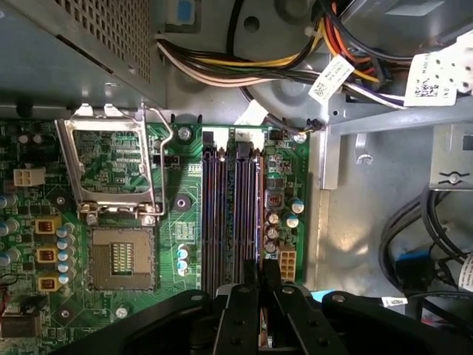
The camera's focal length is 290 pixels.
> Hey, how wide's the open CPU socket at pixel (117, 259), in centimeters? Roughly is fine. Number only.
4
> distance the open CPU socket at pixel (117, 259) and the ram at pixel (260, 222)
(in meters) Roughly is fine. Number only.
0.09
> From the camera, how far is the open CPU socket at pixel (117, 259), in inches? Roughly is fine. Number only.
7
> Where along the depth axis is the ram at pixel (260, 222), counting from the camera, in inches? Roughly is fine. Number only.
7
